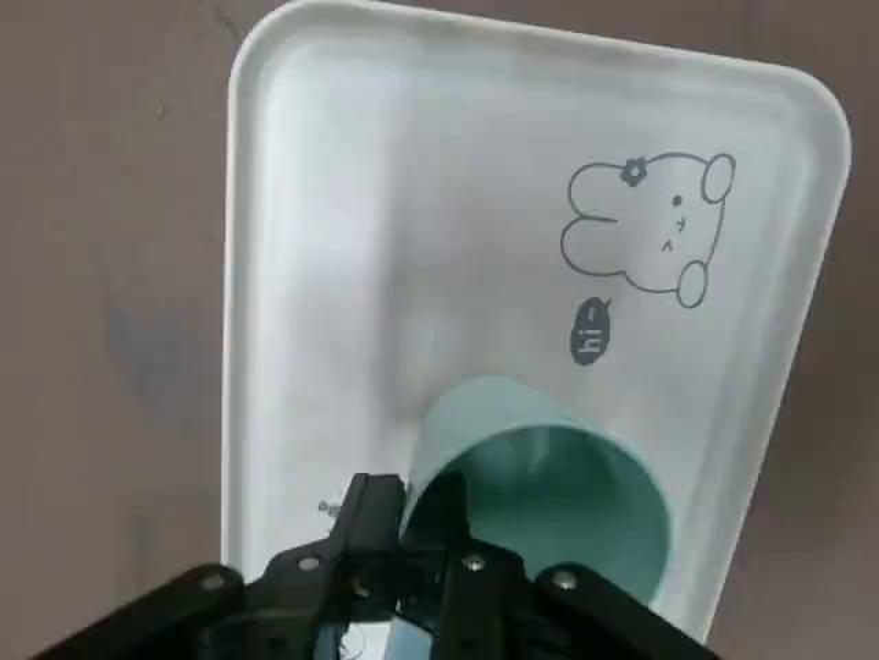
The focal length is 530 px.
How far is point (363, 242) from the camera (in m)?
0.20
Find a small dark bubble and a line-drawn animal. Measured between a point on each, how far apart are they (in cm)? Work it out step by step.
Small dark bubble: pixel (591, 332), depth: about 21.5 cm
Line-drawn animal: pixel (646, 227), depth: about 20.5 cm
Difference across the image: about 4.4 cm
Depth difference = 21.5 - 20.5 = 1.0 cm
Straight-line distance = sqrt(difference across the image^2 + depth difference^2) = sqrt(4.4^2 + 1.0^2) = 4.5 cm
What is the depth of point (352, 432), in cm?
22.0
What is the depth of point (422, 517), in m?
0.12
